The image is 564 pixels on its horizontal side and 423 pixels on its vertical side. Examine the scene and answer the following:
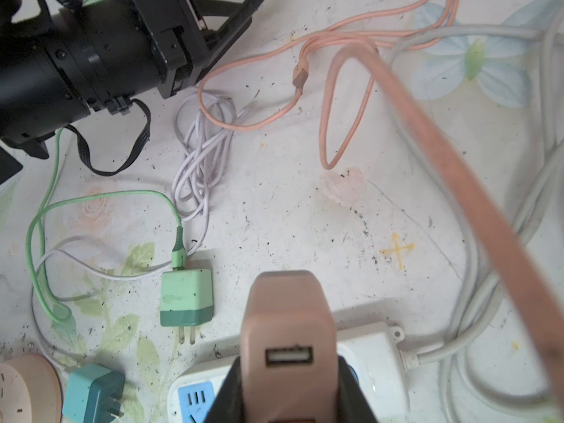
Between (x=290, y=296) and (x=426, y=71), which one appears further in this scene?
(x=426, y=71)

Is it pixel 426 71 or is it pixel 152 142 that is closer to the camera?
pixel 426 71

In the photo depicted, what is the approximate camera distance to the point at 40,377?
0.30m

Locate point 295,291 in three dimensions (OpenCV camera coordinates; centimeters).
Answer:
(0.4, 2.3, 8.6)

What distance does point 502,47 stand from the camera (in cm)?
21.3

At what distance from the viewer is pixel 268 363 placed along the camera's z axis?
0.242ft

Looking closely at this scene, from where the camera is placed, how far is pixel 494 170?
0.669ft

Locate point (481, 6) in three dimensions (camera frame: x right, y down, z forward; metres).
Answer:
(0.162, -0.155, 0.221)

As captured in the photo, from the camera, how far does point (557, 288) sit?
0.600 feet

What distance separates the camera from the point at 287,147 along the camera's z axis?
25.9cm

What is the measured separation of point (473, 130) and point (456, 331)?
0.14 m

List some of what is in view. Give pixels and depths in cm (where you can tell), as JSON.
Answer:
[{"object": "pink charger plug", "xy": [288, 315], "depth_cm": 7.3}, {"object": "white power strip", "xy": [369, 349], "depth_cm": 18.9}, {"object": "thin white cable", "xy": [201, 151]}]

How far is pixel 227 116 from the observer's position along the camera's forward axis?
0.937 ft

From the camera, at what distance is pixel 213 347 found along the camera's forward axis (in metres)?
0.26

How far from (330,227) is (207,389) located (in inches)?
6.20

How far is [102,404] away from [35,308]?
6.11 inches

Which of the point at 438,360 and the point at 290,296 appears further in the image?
the point at 438,360

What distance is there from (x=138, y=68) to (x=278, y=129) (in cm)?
11.9
